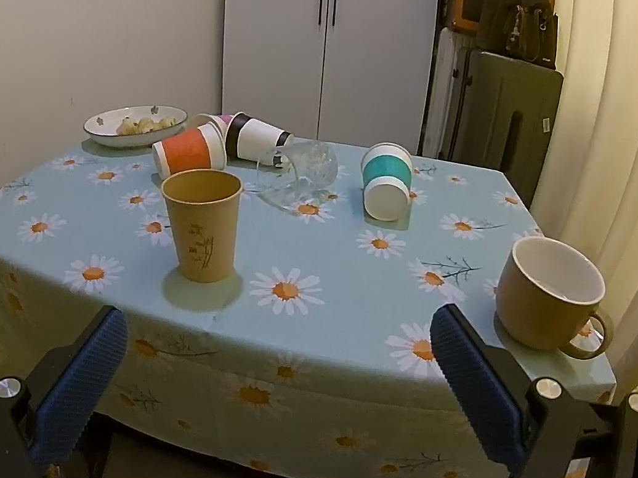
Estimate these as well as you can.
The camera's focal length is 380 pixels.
A vertical line sweeps across the photo from right to left. Which does it reach last, the brown mug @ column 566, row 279 or the orange cup @ column 196, row 149? Return JSON. -> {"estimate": "the orange cup"}
If this picture were rotated 180 degrees, would the orange cup @ column 196, row 149 end up to the right or left of the brown mug? Return JSON. -> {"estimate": "right"}
Moving at the same steady speed straight from the camera, which could the gripper reach first, the orange cup @ column 196, row 149 or the brown mug? Return JSON. -> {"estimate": "the brown mug"}
If the gripper ignored the item closer to the image's bottom edge, which of the orange cup @ column 196, row 149 or the brown mug would it pick? Return JSON. -> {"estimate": "the orange cup"}
If I pad the canvas so the brown paper cup @ column 217, row 215 ends up centred, which side needs the extra padding, left or right? Return JSON. -> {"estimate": "left"}
If you covered the half of the photo that does show the brown paper cup @ column 217, row 215, which half would stay visible, right or left? Return JSON. -> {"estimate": "right"}
